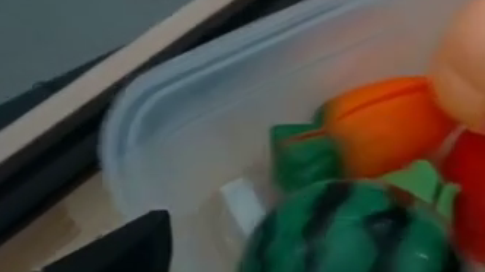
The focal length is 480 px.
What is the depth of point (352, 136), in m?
0.175
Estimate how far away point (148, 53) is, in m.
0.208
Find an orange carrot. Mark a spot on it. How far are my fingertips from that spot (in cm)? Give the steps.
Where the fingertips would meet: pixel (336, 238), depth ≈ 11.0 cm
Orange carrot: pixel (384, 126), depth ≈ 17.5 cm
Forward = object depth - fingertip depth = 17.5 - 11.0 = 6.5 cm
Right of the fingertips ≈ 2.4 cm
Down from the fingertips ≈ -3.0 cm
Straight-line distance = sqrt(forward^2 + right^2 + down^2) = sqrt(6.5^2 + 2.4^2 + (-3.0)^2) = 7.6 cm
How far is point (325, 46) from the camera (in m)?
0.157
